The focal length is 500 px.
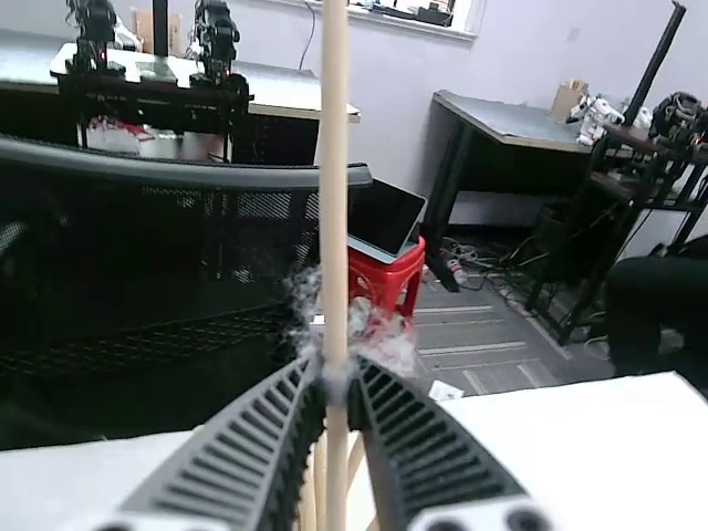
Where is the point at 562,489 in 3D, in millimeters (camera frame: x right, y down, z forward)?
(183, 196, 444)

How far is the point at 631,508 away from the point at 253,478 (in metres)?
0.468

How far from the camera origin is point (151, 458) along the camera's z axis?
0.415 m

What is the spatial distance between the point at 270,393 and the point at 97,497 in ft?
1.174

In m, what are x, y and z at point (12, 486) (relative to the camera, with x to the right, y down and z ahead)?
(-0.260, 0.166, 0.377)

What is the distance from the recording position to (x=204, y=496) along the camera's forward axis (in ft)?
0.267

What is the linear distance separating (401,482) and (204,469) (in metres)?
0.034

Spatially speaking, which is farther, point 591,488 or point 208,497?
point 591,488

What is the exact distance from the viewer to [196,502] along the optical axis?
80mm

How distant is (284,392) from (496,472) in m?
0.046

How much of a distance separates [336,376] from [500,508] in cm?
5.6

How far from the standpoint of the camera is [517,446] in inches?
18.90

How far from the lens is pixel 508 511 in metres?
0.074

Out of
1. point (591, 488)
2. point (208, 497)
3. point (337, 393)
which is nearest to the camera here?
point (208, 497)

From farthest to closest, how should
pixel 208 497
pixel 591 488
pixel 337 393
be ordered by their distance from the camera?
pixel 591 488, pixel 337 393, pixel 208 497

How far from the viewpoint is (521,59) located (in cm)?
217.1

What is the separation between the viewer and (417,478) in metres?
0.087

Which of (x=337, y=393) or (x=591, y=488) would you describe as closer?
(x=337, y=393)

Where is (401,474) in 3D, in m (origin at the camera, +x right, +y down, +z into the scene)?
(0.008, 0.036, 0.088)

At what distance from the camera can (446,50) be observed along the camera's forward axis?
2.059 metres

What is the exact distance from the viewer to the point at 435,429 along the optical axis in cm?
9.6

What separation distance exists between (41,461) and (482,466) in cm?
43.1
